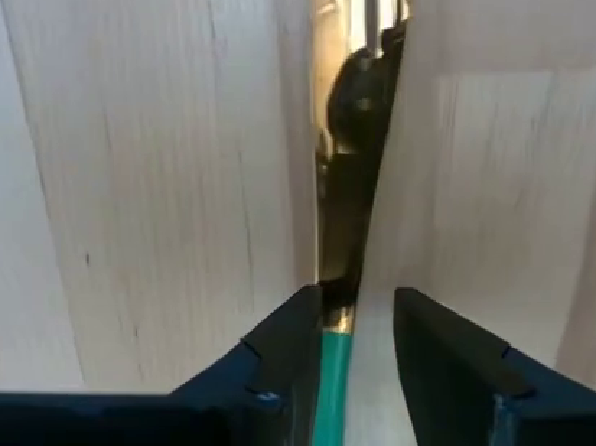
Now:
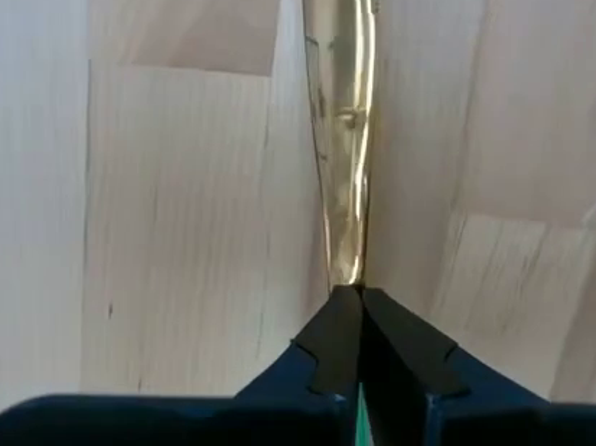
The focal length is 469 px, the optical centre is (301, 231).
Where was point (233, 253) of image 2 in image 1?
[202, 172]
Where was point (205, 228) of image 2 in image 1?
[167, 150]
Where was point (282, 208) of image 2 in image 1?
[246, 110]
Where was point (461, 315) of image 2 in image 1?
[467, 197]
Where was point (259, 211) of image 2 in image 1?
[221, 118]
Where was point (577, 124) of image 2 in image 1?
out of view
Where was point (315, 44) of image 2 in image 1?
out of view
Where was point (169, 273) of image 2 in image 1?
[139, 207]
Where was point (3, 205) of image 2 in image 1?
out of view
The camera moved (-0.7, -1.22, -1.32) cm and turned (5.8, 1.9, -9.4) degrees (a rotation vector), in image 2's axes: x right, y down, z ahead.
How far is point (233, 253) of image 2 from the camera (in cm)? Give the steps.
Same point in image 1: (202, 172)
Lens distortion: small
Without the rotation = (202, 172) rotated by (-5.8, -1.9, 9.4) degrees = (194, 203)
Disparity in y = 203 - 253 = -50 px
Pixels from centre = 203 - 231 = -28 px
Depth = (focal length * move down - pixels from centre * move ahead) / disparity = (469 * (-1.22) - (-28) * (-1.32)) / (-50) = (-572.18 - 36.96) / (-50) = -609.14 / (-50) = 12.2 cm
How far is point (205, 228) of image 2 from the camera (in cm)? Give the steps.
Same point in image 1: (167, 150)
Lens distortion: small
Without the rotation = (167, 150) rotated by (-5.8, -1.9, 9.4) degrees = (163, 176)
Disparity in y = 176 - 228 = -52 px
Pixels from centre = 176 - 231 = -55 px
Depth = (focal length * move down - pixels from centre * move ahead) / disparity = (469 * (-1.22) - (-55) * (-1.32)) / (-52) = (-572.18 - 72.6) / (-52) = -644.78 / (-52) = 12.4 cm
